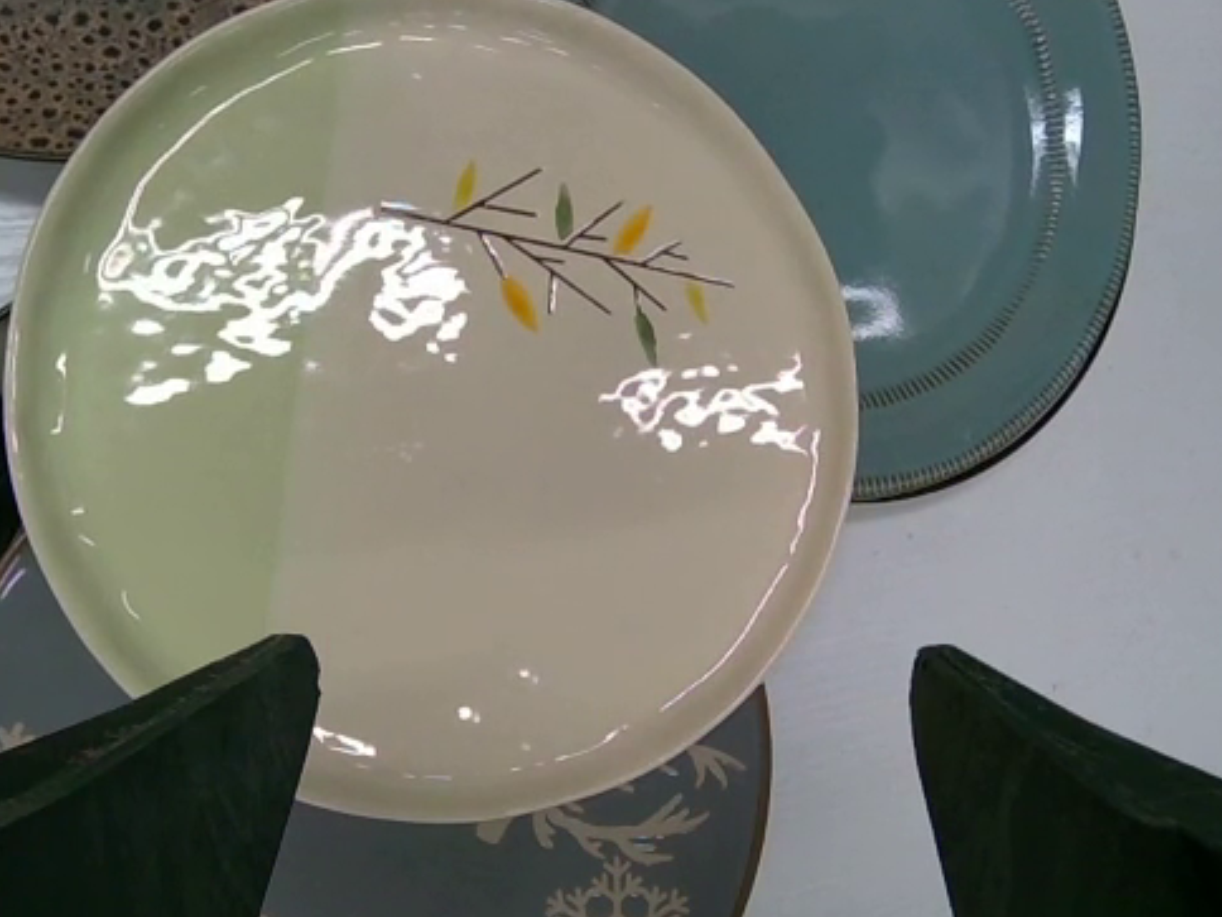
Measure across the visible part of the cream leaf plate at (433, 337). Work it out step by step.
Actual span ~ 20.9 cm
Edge pixels: (65, 169), (797, 619)
Span in pixels = sqrt((797 - 65)**2 + (619 - 169)**2) = 859 px
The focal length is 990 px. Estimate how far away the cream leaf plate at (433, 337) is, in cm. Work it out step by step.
Depth = focal length * actual span / span in pixels = 990 * 20.9 / 859 = 24.1 cm
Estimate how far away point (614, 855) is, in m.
0.28
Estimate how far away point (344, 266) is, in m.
0.24
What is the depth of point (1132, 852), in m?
0.08
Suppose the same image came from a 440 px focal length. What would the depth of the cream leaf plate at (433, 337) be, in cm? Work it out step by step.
Depth = focal length * actual span / span in pixels = 440 * 20.9 / 859 = 10.7 cm
